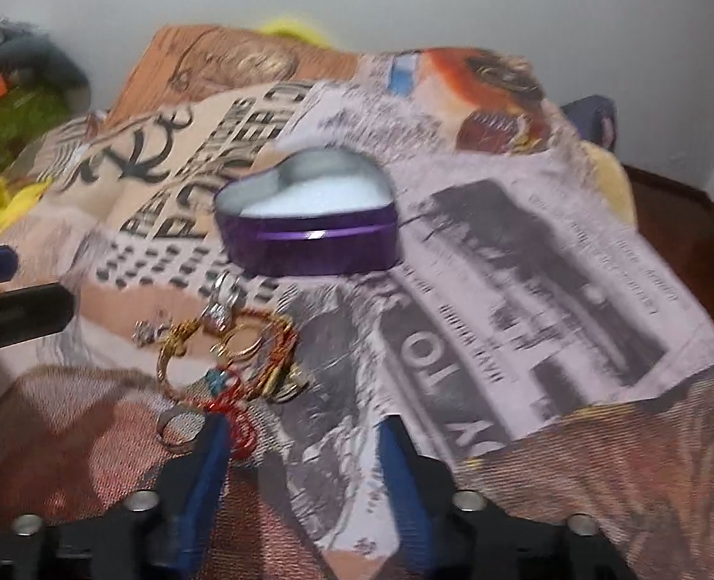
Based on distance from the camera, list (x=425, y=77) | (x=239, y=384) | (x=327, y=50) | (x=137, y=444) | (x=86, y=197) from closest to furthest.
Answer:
(x=137, y=444)
(x=239, y=384)
(x=86, y=197)
(x=425, y=77)
(x=327, y=50)

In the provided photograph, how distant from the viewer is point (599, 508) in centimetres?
10.2

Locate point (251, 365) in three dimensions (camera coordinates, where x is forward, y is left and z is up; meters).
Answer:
(0.161, 0.044, -0.032)

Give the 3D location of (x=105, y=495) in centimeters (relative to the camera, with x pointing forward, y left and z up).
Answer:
(10.7, 8.9, -7.3)

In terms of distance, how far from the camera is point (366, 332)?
16.6cm

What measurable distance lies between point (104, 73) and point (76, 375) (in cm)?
173.2

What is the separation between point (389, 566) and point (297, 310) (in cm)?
11.7

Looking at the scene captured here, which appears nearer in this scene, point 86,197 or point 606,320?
point 606,320

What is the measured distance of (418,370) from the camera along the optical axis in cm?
15.1

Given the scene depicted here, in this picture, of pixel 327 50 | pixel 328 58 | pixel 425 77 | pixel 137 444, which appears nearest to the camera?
pixel 137 444

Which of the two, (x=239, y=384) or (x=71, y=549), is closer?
(x=71, y=549)

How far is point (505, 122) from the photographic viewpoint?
0.400 metres

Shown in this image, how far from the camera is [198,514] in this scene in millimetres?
69

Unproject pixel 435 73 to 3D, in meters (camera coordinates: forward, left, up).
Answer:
(0.602, -0.146, 0.373)

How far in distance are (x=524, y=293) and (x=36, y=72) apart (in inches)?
71.42

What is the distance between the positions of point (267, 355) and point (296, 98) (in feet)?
0.986

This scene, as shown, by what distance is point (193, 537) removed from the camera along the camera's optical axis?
6.1 cm

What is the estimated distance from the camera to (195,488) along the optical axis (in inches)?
2.89

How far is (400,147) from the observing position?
32.5 cm

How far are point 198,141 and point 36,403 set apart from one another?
0.275m

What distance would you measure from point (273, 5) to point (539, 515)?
1.522 metres

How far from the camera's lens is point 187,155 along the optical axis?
311mm

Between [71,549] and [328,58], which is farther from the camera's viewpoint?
[328,58]
